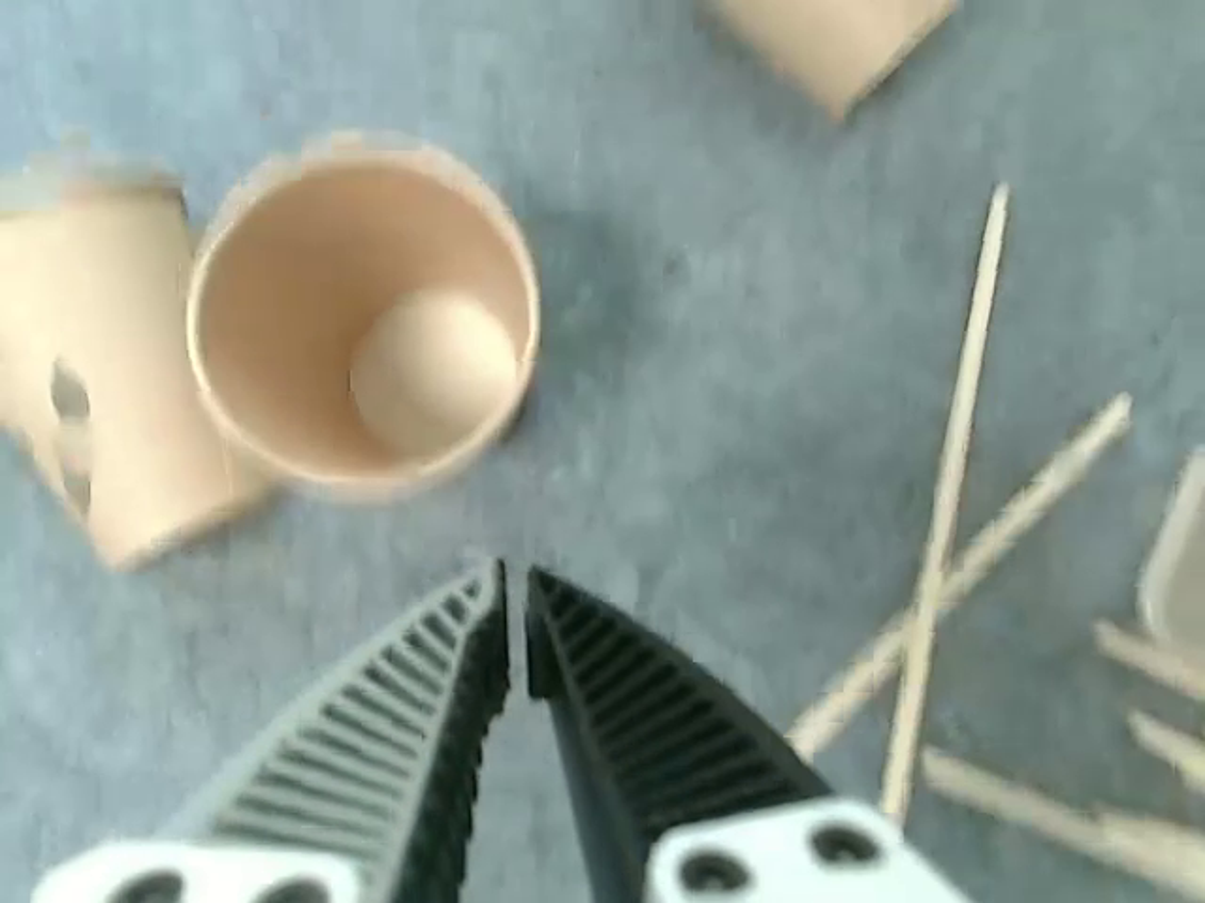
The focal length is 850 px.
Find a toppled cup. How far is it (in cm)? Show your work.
Location: (95, 396)
Opposite edges: (52, 192), (168, 546)
Size in pixels = sqrt((168 - 52)**2 + (546 - 192)**2) = 373 px
Actual size ~ 8.9 cm
Depth = focal length * actual size / size in pixels = 850 * 8.9 / 373 = 20.3 cm
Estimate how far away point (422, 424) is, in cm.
26.0
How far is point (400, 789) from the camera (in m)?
0.084
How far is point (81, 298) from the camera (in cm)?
20.2
